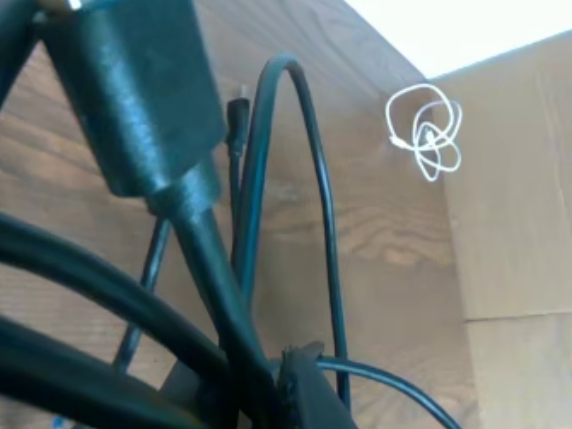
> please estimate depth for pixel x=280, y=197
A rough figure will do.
It's about 0.51 meters away.
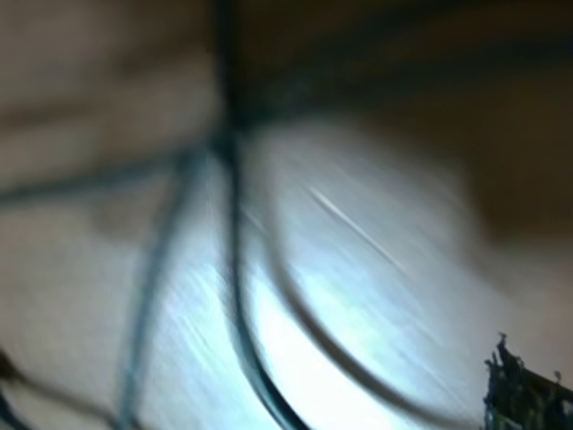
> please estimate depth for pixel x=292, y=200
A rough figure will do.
It's about 0.12 meters away.
